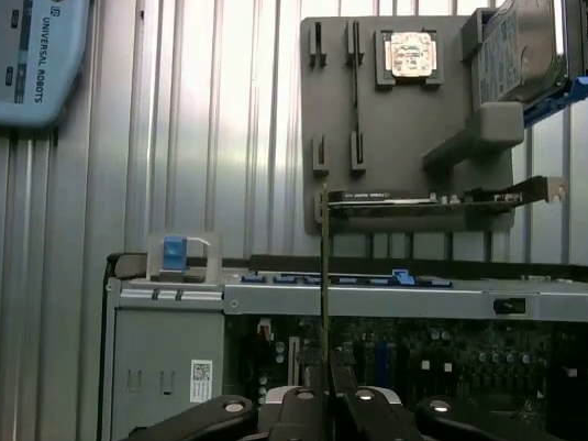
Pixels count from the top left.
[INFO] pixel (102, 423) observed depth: 256 millimeters
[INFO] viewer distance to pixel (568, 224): 427 millimeters
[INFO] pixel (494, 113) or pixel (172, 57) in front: pixel (494, 113)
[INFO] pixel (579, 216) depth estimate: 428 millimeters
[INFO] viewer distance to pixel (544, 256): 425 millimeters
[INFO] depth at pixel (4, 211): 430 millimeters
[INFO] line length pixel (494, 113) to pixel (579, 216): 218 millimeters
